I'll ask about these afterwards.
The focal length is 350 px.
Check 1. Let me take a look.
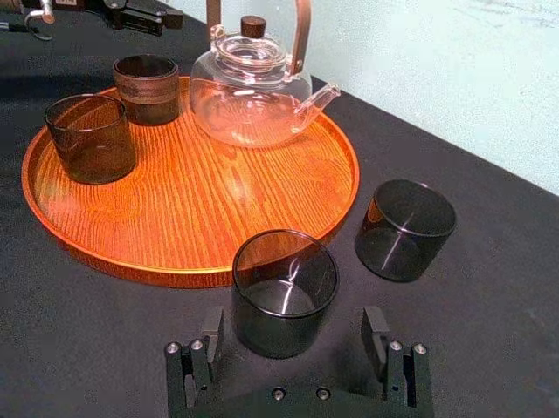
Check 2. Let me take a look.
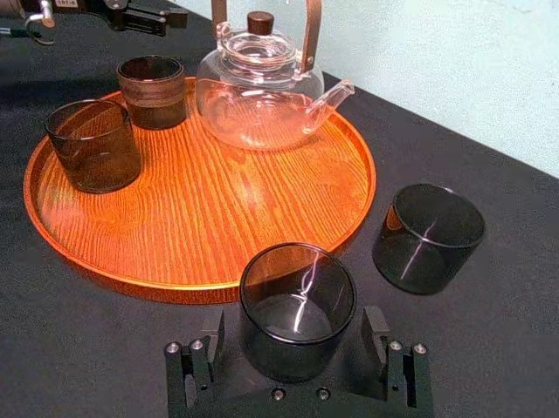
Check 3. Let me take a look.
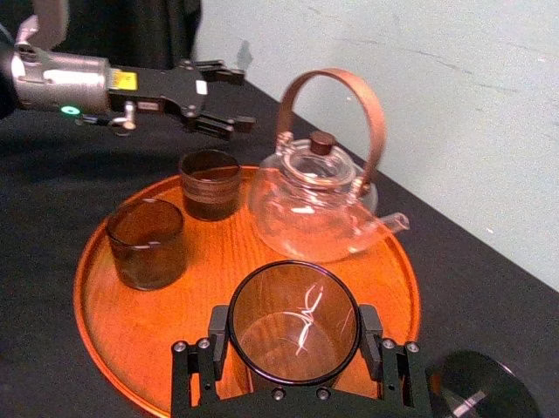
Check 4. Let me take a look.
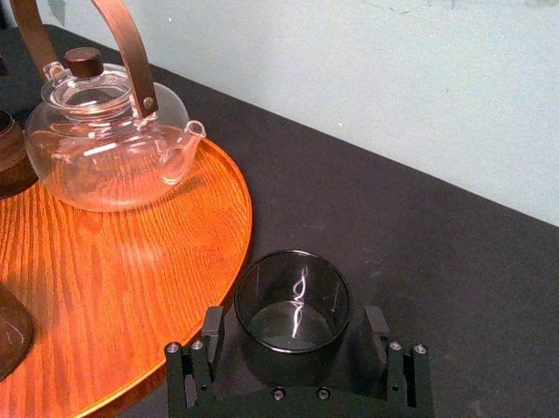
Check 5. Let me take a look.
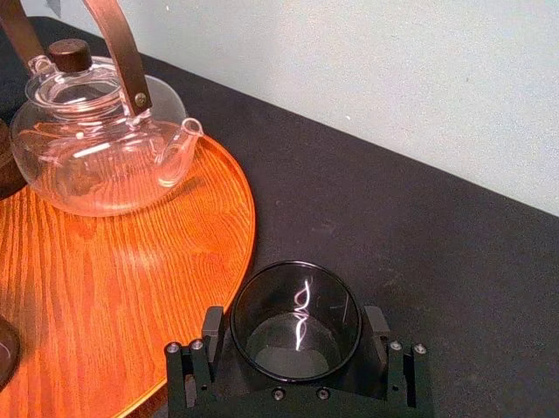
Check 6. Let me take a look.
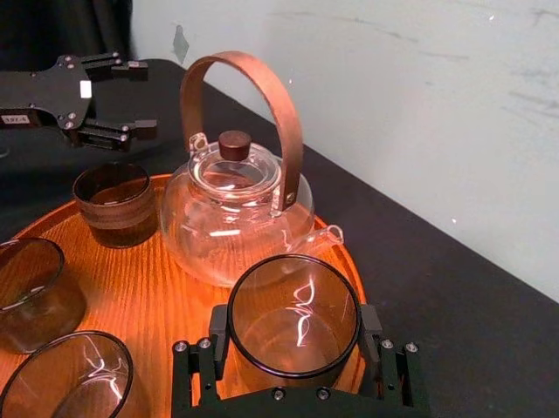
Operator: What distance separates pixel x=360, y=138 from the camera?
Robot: It's about 45.4 centimeters away.
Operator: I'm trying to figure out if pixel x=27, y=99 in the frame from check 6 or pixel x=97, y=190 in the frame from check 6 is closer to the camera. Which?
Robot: It's pixel x=27, y=99 in the frame from check 6.
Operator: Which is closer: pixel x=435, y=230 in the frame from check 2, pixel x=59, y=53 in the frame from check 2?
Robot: Pixel x=435, y=230 in the frame from check 2 is nearer the lens.
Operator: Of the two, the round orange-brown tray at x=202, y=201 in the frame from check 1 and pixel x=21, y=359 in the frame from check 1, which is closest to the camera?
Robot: Going with pixel x=21, y=359 in the frame from check 1.
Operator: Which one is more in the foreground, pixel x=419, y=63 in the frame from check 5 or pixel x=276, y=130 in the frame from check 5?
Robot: The closer one is pixel x=419, y=63 in the frame from check 5.
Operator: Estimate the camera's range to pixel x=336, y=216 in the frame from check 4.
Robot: About 32.2 centimeters from the camera.
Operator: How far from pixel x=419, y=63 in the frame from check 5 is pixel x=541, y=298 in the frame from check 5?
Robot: roughly 21.8 centimeters
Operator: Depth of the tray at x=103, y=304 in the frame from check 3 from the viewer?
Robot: Estimated at 30.3 centimeters.
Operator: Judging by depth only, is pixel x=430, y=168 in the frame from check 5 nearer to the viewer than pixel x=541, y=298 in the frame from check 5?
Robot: No
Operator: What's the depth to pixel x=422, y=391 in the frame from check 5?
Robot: Somewhere near 13.8 centimeters.
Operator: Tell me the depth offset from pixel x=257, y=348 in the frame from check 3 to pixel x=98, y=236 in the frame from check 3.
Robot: 15.9 centimeters behind.
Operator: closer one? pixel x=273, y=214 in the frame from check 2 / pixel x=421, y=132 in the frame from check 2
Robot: Closer: pixel x=273, y=214 in the frame from check 2
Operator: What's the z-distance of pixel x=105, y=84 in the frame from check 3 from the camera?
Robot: 33.9 centimeters, roughly.
